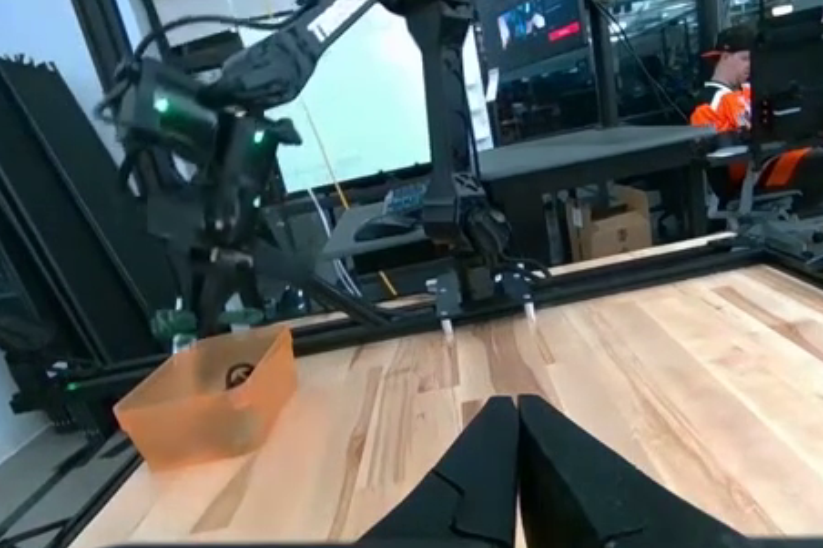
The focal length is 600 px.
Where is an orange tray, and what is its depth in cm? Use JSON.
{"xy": [195, 416], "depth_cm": 50.6}
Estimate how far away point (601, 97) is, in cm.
148.2
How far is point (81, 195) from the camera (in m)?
2.682
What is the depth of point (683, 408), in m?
0.467
